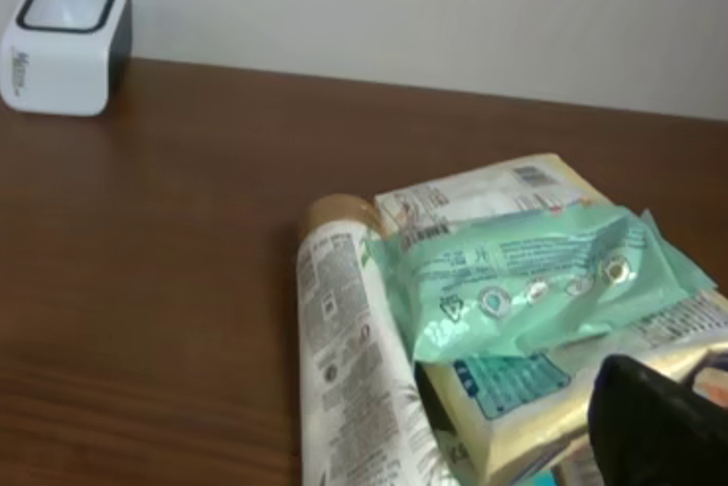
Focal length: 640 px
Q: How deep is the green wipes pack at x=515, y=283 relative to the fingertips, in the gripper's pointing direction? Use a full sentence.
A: Along the gripper's pointing direction, the green wipes pack at x=515, y=283 lies ahead of the fingertips by 0.143 metres.
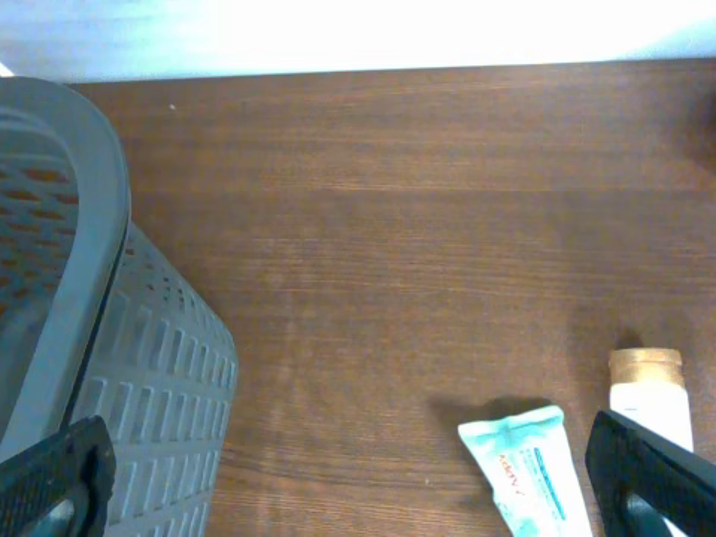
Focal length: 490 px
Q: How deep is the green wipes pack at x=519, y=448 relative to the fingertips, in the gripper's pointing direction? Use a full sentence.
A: Along the gripper's pointing direction, the green wipes pack at x=519, y=448 lies ahead of the fingertips by 0.195 metres.
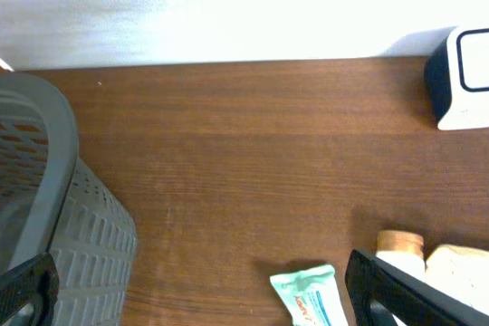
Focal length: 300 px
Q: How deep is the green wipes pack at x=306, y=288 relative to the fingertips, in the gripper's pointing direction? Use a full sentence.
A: Along the gripper's pointing direction, the green wipes pack at x=306, y=288 lies ahead of the fingertips by 0.185 metres.
